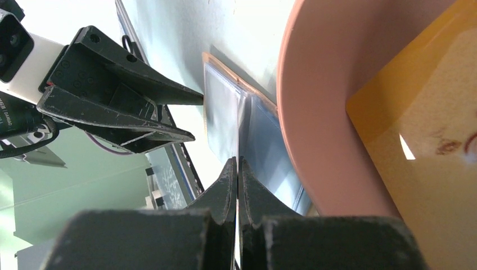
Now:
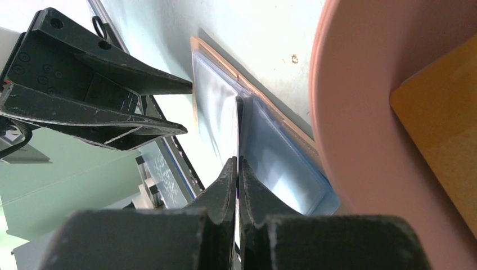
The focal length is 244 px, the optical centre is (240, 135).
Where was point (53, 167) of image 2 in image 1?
[67, 172]
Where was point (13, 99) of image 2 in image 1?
[51, 99]
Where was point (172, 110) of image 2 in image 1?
[185, 122]
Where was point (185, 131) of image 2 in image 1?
[193, 138]
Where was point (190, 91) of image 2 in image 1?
[202, 102]
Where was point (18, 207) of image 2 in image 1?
[29, 209]
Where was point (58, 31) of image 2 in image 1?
[95, 44]
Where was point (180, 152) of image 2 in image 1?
[188, 162]
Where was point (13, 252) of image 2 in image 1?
[16, 255]
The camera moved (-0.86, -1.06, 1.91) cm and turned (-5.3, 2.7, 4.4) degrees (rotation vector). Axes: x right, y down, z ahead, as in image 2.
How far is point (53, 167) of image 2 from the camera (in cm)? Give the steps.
In image 1: (67, 172)
Lens distortion: small
Corrected for the turn = (67, 172) rotated by (5.3, -2.7, -4.4) degrees = (54, 164)
Parallax in y = 164 - 167 = -3 px, too small to triangulate
Depth: about 141.7 cm
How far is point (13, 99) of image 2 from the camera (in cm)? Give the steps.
In image 1: (51, 99)
Lens distortion: small
Corrected for the turn = (51, 99) rotated by (5.3, -2.7, -4.4) degrees = (25, 90)
Parallax in x = 25 - 13 = 12 px
Pixels from centre = 25 - 240 = -215 px
Depth = (focal length * move right - pixels from centre * move ahead) / parallax = (244 * (-0.86) - (-215) * 1.91) / 12 = (-209.84 - (-410.65)) / 12 = 200.81 / 12 = 16.7 cm
